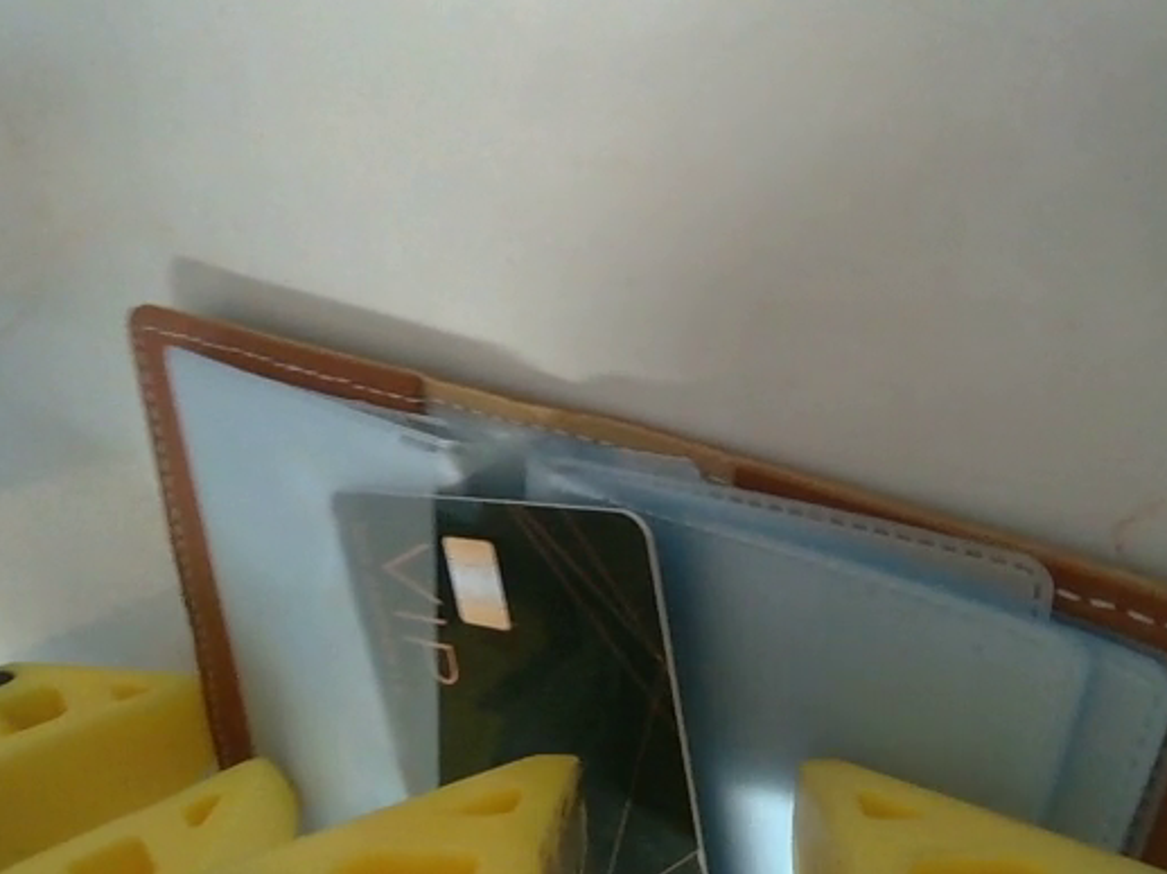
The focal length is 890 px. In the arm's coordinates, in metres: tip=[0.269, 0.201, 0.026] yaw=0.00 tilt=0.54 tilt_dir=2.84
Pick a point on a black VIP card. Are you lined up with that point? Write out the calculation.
Black VIP card: pixel (513, 615)
Where the gripper would land: (720, 764)
Offset right in the image ≈ -0.025 m
Offset up in the image ≈ 0.014 m
Image right, in the arm's axes = (cos(yaw), sin(yaw)) = (cos(0.00), sin(0.00)) = (1.000, 0.000)
Image up, in the arm's axes = (-sin(yaw), cos(yaw)) = (0.000, 1.000)
Move = offset right * image right + offset up * image up = -0.025 * (1.000, 0.000) + 0.014 * (0.000, 1.000) = (-0.025, 0.014) m
New position = tip + move = (0.269, 0.201) + (-0.025, 0.014) = (0.244, 0.215) m
Distance to move = sqrt((-0.025)^2 + 0.014^2) = 0.029 m
Lined up (within 0.02 m)? 0.029 >= 0.02, so no
